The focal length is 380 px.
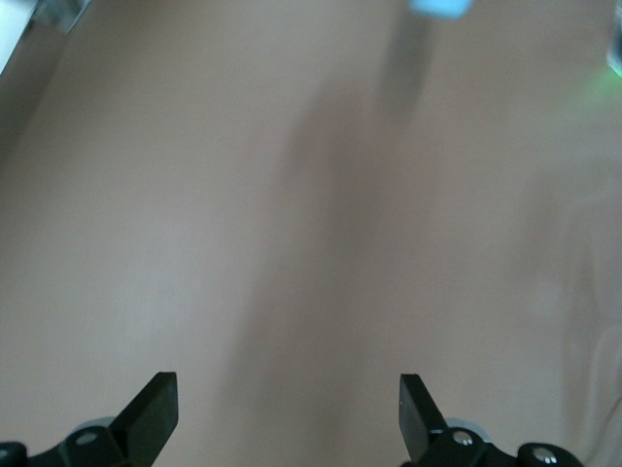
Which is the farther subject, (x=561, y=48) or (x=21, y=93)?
(x=561, y=48)

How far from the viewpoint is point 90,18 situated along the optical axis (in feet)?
1.688

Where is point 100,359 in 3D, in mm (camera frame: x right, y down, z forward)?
(-264, 151, 462)

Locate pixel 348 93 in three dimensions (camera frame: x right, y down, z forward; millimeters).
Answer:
(54, -227, 594)

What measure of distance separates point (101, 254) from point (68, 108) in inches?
7.83

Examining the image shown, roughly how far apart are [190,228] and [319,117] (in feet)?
0.834

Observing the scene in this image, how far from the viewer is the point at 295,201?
21.75 inches

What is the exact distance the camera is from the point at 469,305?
0.600m

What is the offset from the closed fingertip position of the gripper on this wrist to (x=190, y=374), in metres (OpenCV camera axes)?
(-0.150, 0.114, 0.321)

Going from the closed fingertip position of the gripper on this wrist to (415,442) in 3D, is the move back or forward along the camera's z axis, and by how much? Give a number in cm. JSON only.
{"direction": "back", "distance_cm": 3.8}

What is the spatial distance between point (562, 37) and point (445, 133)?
1.091ft

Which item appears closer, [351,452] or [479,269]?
[351,452]

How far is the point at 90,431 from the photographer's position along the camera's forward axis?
0.106m

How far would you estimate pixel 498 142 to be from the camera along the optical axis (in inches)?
25.40

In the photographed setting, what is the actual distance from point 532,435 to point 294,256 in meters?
0.474

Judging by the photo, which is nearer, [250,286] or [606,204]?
[250,286]

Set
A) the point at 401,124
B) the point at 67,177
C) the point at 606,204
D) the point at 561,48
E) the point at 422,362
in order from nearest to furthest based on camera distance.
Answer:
the point at 67,177 < the point at 422,362 < the point at 401,124 < the point at 606,204 < the point at 561,48

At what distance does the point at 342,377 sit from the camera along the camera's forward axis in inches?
21.04

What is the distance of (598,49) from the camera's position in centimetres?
72.4

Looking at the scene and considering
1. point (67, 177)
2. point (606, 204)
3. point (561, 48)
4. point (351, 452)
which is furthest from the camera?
point (561, 48)

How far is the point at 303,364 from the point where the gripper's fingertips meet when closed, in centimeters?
37.7

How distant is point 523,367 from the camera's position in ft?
1.986

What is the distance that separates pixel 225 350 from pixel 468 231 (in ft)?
1.383

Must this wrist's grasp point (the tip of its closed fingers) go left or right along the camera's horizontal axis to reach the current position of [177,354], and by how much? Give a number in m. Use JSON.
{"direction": "left", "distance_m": 0.166}

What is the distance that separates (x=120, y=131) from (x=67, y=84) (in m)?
0.091

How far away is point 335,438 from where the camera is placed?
52.0cm

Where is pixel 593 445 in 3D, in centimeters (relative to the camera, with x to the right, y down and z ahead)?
(43.1, 32.0, 57.8)
